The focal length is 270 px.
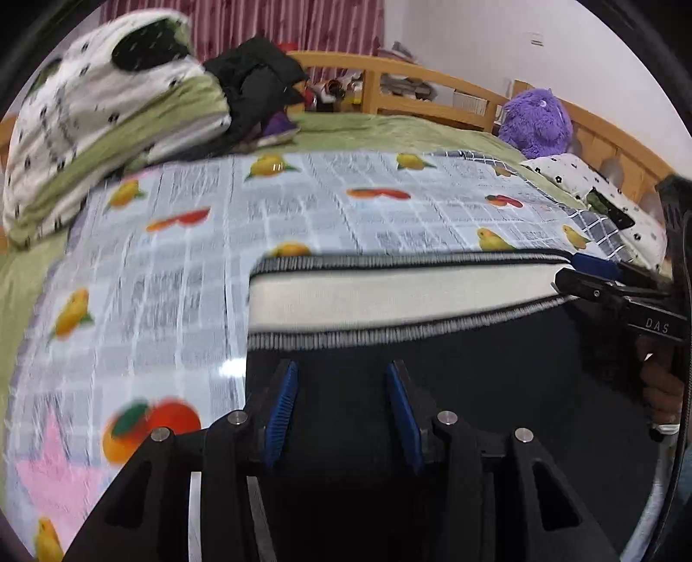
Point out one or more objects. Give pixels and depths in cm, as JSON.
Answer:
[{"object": "fruit-print cloth", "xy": [182, 268], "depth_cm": 21.5}, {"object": "white waistband", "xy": [389, 298], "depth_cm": 13.8}]

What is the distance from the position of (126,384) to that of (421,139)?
0.808 m

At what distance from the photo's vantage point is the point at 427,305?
0.139 meters

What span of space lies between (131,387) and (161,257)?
5.49 inches

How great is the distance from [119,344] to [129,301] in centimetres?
4.6

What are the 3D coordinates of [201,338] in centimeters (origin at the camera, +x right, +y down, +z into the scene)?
(-10.1, 2.7, 17.1)

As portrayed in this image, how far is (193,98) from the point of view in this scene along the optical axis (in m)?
0.313

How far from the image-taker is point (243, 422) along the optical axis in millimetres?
72

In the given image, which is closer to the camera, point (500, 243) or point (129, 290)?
point (129, 290)

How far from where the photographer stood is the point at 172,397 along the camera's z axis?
138 mm

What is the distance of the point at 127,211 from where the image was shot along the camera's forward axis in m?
0.281

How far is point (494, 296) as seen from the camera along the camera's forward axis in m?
0.146

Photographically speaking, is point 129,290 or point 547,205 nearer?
point 129,290

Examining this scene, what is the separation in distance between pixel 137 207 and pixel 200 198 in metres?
0.110

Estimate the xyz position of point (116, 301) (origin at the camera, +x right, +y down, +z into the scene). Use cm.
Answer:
(-21.1, 0.1, 18.3)

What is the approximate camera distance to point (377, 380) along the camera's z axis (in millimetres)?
117

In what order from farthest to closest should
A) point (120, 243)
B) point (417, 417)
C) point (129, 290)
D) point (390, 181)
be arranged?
point (390, 181)
point (120, 243)
point (129, 290)
point (417, 417)

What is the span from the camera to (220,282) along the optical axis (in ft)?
0.680
